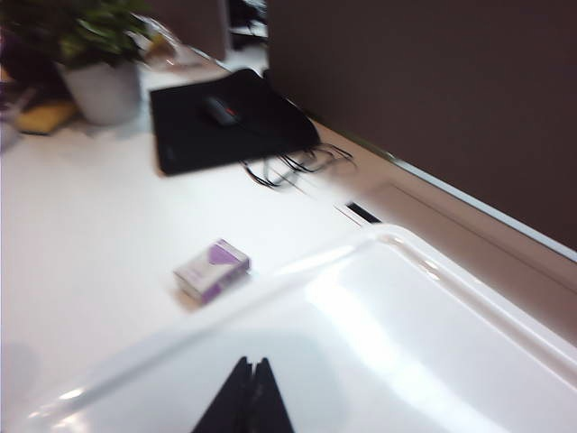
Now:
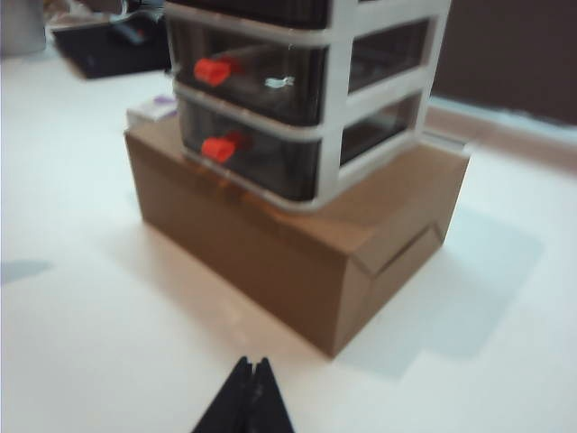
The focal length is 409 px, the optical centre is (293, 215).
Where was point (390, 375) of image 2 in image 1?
out of view
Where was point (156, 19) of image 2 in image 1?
[255, 76]
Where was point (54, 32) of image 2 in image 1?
[151, 91]
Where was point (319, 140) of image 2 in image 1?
out of view
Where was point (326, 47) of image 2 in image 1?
out of view
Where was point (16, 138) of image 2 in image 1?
[64, 288]
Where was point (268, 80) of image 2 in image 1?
out of view
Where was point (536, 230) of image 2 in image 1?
out of view
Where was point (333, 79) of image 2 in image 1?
out of view
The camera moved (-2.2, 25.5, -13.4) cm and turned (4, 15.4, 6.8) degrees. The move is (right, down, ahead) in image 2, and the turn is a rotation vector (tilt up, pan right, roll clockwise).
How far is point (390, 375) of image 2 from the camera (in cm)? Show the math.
Match in image 1: out of view, so can't triangulate
Estimated depth ~ 26.7 cm
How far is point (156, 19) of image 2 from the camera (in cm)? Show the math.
Match in image 1: (255, 76)
Lens distortion: small
Corrected for the turn = (255, 76) rotated by (-4, -15.4, -6.8) degrees = (125, 111)
Parallax in y = 111 - 19 = 92 px
Pixels from centre = 111 - 215 = -104 px
Depth = (focal length * move down - pixels from centre * move ahead) / parallax = (409 * 25.5 - (-104) * (-13.4)) / 92 = (10429.5 - 1393.6) / 92 = 9035.9 / 92 = 98.2 cm
